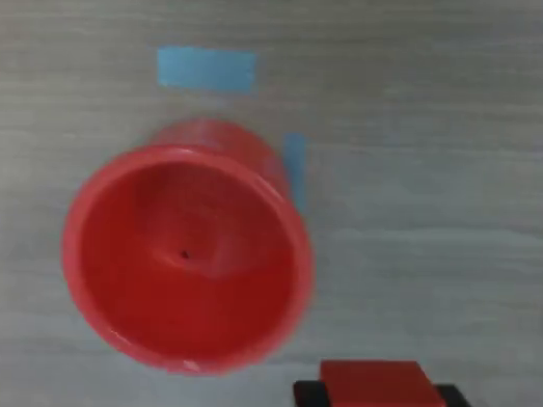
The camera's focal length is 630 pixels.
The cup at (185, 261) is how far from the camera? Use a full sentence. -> The z-distance from the camera to the cup at (185, 261) is 31.1 cm.
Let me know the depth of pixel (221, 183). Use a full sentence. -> From where the picture was taken, pixel (221, 183) is about 29.8 cm away.
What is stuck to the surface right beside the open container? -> Pieces of blue tape are stuck to the surface next to it.
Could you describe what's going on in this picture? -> The camera looks down at a round, open red container on a greyish wood-grain surface with pieces of blue tape on it. At the bottom edge, a red block sits between two black gripper tips. The picture is a little blurry.
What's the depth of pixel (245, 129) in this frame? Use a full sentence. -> Pixel (245, 129) appears at a camera distance of 29.2 cm.
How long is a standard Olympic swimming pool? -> 50 metres
